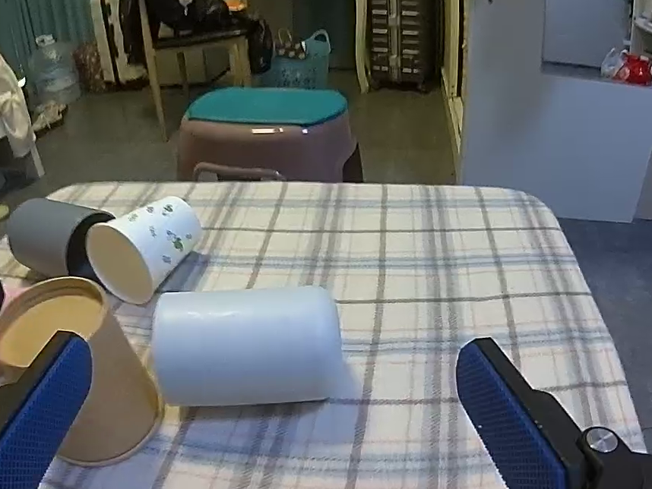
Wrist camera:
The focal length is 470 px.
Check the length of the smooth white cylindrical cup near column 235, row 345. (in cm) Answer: About 10.3 cm
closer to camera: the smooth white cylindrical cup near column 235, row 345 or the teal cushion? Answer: The smooth white cylindrical cup
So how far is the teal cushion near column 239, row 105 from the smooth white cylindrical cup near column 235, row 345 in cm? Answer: About 71.3 cm
